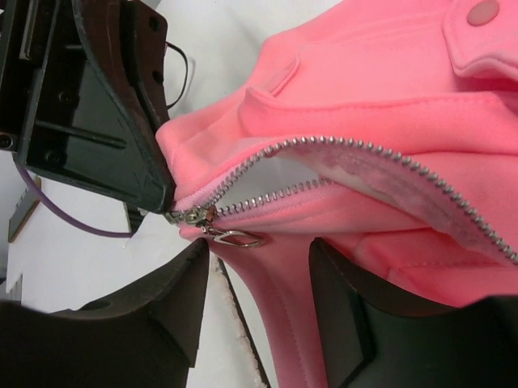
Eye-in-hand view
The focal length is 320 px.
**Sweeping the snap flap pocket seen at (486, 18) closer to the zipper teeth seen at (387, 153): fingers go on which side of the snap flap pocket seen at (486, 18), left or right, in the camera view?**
right

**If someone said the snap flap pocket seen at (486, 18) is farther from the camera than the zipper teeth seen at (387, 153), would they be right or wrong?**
right

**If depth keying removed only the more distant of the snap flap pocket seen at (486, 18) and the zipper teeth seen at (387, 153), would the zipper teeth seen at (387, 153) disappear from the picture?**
no

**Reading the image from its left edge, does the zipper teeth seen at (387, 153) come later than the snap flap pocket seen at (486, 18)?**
no

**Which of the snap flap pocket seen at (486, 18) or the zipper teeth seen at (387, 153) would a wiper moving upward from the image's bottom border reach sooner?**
the zipper teeth

